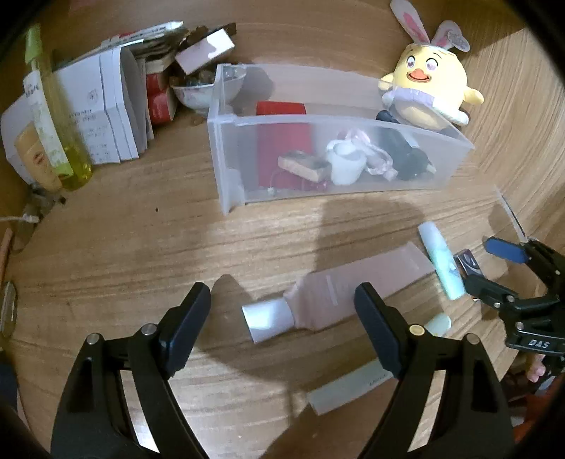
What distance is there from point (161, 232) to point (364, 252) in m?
0.155

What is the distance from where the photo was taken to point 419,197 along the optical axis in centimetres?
19.9

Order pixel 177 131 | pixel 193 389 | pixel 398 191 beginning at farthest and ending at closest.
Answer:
pixel 177 131
pixel 398 191
pixel 193 389

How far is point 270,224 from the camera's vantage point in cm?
16.2

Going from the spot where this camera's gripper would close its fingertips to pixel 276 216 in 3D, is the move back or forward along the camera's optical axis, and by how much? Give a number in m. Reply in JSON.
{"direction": "forward", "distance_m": 0.036}

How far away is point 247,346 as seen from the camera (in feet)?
0.359

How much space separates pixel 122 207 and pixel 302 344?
7.30 inches

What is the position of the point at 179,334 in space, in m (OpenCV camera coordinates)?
(-0.039, 0.041, 0.069)

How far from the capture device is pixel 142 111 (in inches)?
7.22

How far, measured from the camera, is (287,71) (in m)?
0.209

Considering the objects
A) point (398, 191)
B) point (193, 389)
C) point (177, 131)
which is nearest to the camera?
point (193, 389)

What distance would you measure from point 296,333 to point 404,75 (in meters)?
0.427

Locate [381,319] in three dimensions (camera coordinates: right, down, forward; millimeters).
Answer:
(41, 38, 78)

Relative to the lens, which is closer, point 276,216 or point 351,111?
point 276,216

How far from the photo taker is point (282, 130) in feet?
0.383

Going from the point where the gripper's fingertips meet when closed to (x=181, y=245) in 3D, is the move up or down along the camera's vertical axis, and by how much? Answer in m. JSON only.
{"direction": "up", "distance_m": 0.022}

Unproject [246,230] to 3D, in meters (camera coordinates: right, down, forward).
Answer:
(-0.026, 0.001, 0.157)

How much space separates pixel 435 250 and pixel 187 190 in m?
0.217

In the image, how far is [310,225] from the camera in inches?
6.44

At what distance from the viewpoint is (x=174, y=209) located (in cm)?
16.2

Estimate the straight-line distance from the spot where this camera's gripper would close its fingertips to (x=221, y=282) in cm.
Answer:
3.9

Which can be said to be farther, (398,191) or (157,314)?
(398,191)

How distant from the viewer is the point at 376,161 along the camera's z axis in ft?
0.516

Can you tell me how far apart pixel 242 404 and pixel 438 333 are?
0.417 feet

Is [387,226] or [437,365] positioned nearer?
[437,365]

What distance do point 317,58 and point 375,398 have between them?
1.483 feet

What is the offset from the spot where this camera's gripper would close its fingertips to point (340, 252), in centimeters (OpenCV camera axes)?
(4.2, -1.7, 2.2)
